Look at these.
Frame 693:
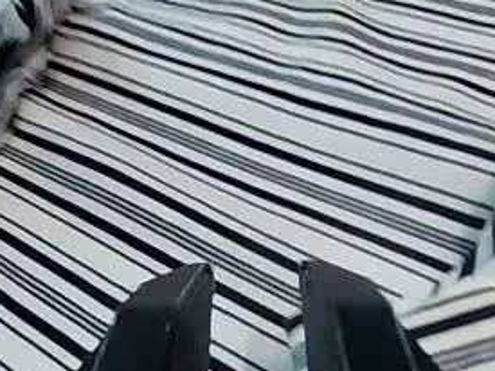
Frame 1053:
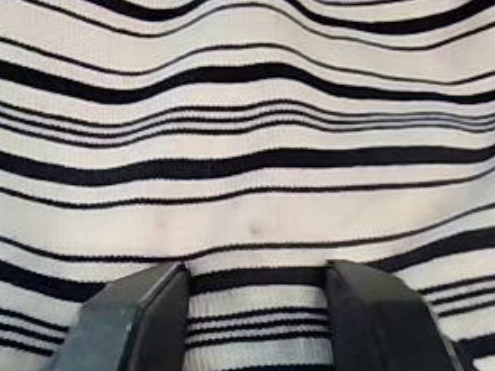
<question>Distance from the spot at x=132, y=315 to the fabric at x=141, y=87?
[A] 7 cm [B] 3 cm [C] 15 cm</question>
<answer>[A]</answer>
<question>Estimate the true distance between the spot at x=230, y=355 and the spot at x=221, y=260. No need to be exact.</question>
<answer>2 cm</answer>
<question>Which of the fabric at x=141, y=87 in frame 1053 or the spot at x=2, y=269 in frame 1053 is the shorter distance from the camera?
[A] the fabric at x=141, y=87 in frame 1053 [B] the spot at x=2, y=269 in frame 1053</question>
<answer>[B]</answer>
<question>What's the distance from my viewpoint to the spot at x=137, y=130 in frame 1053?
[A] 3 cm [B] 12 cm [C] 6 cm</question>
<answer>[B]</answer>
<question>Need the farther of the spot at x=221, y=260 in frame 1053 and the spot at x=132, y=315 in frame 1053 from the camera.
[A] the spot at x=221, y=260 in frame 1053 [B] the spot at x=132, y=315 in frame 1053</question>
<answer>[A]</answer>
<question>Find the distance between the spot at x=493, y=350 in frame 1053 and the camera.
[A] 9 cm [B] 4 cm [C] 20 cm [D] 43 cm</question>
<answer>[A]</answer>
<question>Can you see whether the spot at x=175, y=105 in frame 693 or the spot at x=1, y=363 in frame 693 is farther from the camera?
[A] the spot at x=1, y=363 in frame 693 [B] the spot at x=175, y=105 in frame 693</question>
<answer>[B]</answer>
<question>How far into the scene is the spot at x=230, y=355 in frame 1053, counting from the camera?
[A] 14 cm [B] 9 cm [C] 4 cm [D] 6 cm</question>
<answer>[B]</answer>
